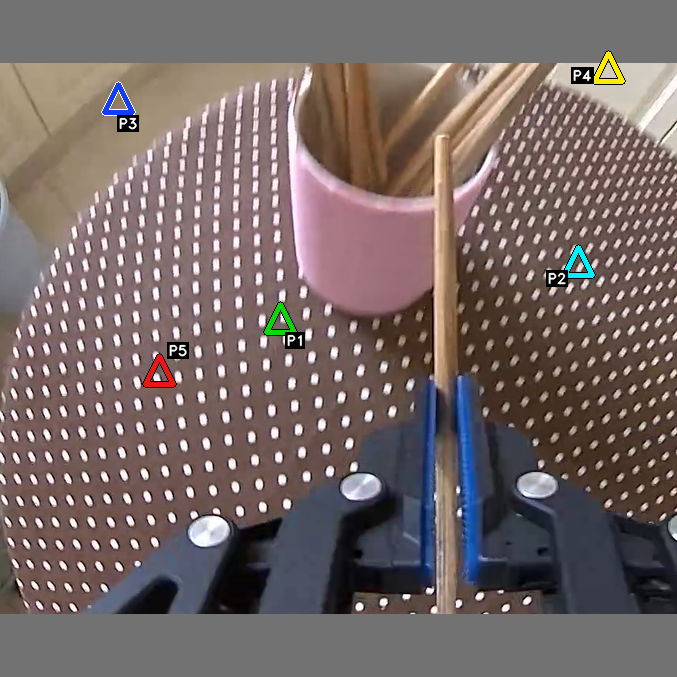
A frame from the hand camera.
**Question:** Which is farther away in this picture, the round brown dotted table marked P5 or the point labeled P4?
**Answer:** Out of the round brown dotted table marked P5 and the point labeled P4, the one further from the camera is the point labeled P4.

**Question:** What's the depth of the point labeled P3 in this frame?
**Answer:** The distance from the camera to the point labeled P3 is 1128 mm.

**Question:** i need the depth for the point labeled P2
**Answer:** The depth at the point labeled P2 is 277 mm.

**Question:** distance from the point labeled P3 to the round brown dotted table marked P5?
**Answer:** A string stretched from the point labeled P3 to the round brown dotted table marked P5 would measure 1210 mm.

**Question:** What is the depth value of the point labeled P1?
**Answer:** Looking through the camera, the point labeled P1 is about 263 mm away.

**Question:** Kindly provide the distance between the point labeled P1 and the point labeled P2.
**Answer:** Straight-line distance, the point labeled P1 to the point labeled P2: 185 mm.

